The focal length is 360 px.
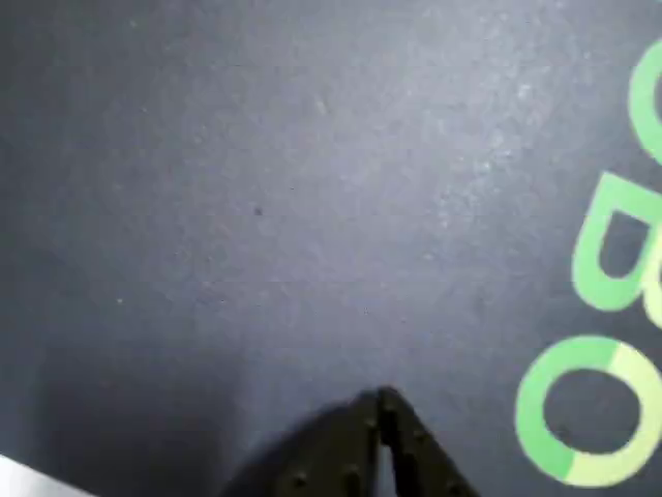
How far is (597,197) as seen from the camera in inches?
3.42

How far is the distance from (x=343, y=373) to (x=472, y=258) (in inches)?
1.62

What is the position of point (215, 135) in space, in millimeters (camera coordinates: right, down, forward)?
(-26, -28, 84)

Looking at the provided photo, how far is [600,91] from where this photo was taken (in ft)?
0.285

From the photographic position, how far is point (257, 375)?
0.278 ft

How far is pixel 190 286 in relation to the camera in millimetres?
84

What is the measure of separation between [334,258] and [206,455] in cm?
5.5

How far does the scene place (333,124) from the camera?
3.35 inches

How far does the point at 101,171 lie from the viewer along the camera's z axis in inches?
3.28

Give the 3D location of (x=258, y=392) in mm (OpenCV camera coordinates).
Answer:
(-17, 33, 85)

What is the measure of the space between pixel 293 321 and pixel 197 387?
27 millimetres

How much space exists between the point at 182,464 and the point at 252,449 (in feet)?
0.055

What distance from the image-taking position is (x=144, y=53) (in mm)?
83

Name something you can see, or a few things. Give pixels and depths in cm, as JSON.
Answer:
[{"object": "bare dark mat", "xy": [260, 207], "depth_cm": 8.5}]

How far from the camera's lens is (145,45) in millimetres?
83
